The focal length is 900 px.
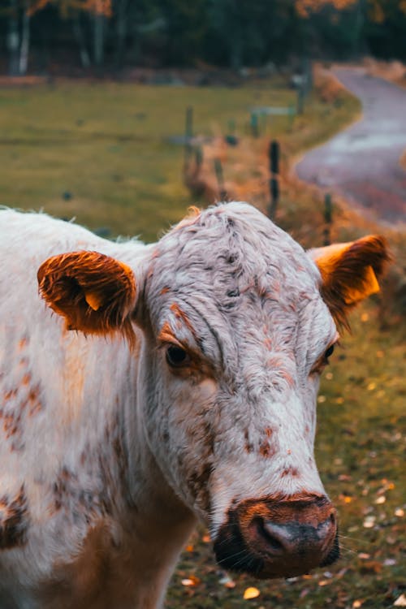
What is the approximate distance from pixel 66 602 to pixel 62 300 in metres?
1.27

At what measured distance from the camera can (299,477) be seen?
290 centimetres

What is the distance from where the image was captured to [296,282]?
3.28 meters

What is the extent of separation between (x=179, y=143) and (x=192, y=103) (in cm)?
1279

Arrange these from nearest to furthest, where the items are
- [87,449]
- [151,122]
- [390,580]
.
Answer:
[87,449] < [390,580] < [151,122]

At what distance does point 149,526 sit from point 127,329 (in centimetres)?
86

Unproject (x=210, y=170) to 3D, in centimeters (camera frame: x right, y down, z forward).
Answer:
(16, -279, 1858)

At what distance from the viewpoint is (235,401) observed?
10.0ft

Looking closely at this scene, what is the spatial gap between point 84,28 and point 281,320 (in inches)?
2134

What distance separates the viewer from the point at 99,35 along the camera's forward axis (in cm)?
5141

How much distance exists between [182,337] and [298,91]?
43413 mm

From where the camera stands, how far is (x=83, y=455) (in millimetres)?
3678

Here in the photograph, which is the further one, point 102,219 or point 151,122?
point 151,122

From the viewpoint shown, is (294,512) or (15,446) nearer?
(294,512)

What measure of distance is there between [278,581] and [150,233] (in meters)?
10.4

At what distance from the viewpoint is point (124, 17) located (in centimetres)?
5138

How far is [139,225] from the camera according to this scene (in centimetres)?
1662

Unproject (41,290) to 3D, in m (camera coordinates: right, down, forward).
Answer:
(-0.59, -0.05, 3.31)

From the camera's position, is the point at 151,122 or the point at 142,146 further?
the point at 151,122

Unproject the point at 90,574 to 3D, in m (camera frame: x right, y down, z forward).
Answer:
(-0.46, 1.10, 3.66)

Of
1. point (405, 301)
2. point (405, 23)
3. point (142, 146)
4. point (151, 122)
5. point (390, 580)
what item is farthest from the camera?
point (151, 122)

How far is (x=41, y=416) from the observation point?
372 cm

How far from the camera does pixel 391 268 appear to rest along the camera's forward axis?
10.7 metres
